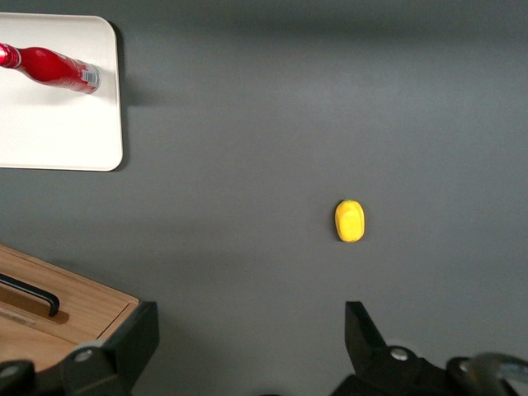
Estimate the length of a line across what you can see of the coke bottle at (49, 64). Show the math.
Actual span ≈ 5.0 cm
Edge pixels: (45, 84), (53, 51)
Span in pixels = sqrt((53 - 45)^2 + (84 - 51)^2) = 34 px
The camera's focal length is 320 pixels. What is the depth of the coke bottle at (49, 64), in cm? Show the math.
Depth = focal length * actual span / span in pixels = 320 * 5.0 / 34 = 47.1 cm
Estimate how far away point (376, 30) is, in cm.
54.3
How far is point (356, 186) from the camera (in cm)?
59.9
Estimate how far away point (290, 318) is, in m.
0.656
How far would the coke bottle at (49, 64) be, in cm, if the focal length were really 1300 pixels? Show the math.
Depth = focal length * actual span / span in pixels = 1300 * 5.0 / 34 = 191.2 cm
